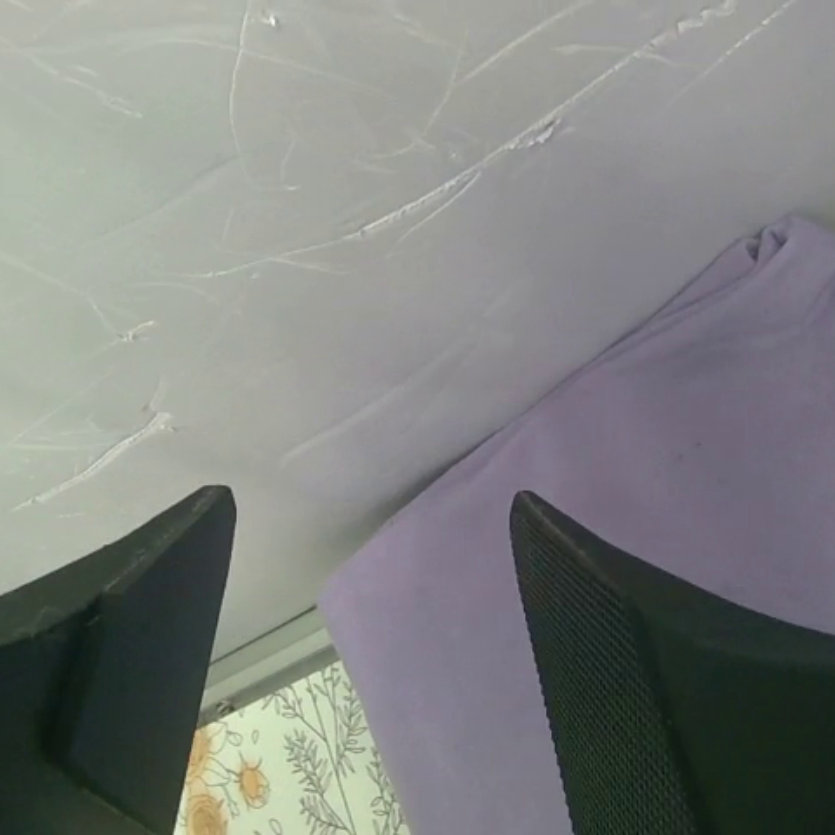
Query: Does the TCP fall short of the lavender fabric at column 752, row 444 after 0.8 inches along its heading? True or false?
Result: true
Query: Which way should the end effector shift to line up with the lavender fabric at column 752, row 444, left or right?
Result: right
